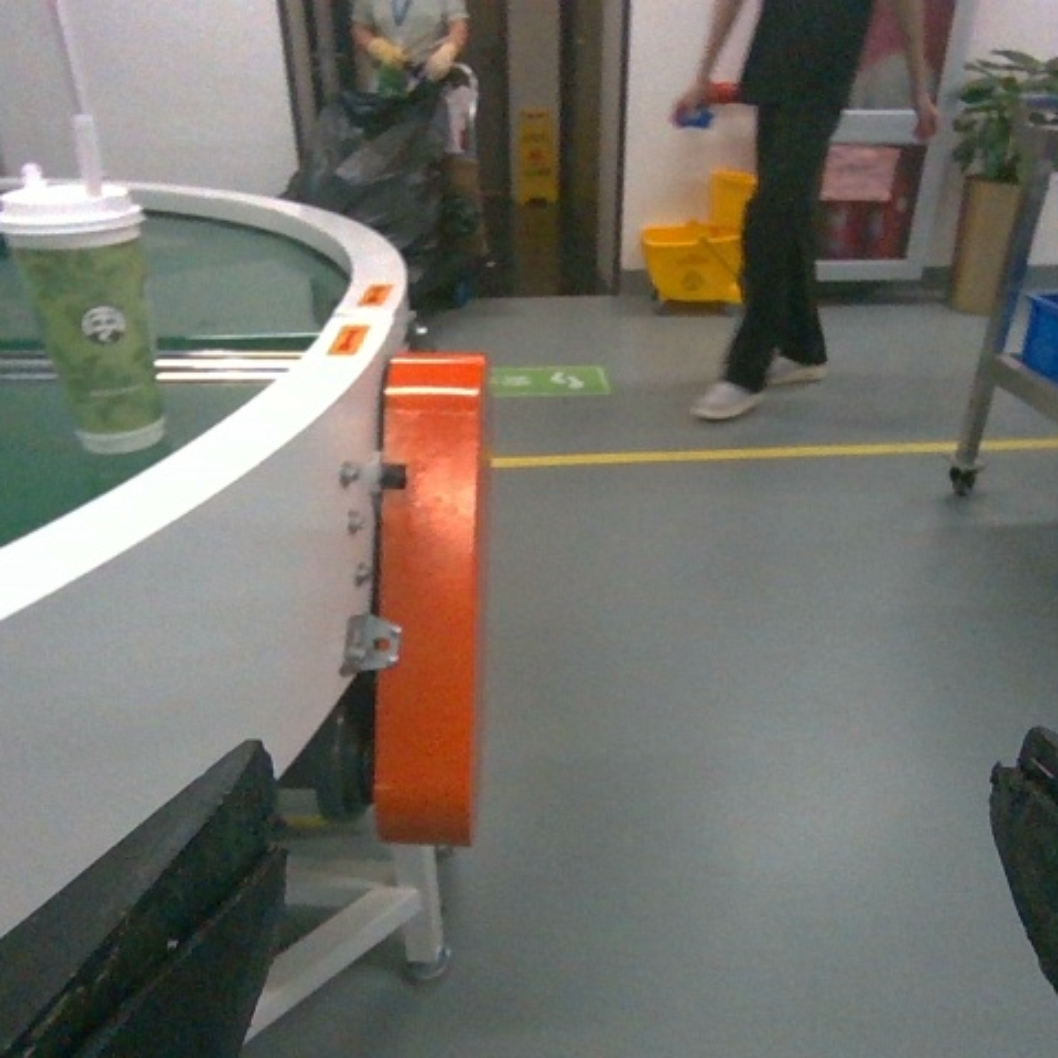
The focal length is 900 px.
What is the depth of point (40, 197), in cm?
57.8
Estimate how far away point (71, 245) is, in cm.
57.0
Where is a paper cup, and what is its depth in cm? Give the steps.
Pixel: (80, 309)
Opposite edges: (51, 180), (157, 444)
Size in the image = sqrt((157 - 51)**2 + (444 - 180)**2) = 284 px
Real size ~ 18.9 cm
Depth = focal length * real size / size in the image = 900 * 18.9 / 284 = 59.9 cm
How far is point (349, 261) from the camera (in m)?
1.065
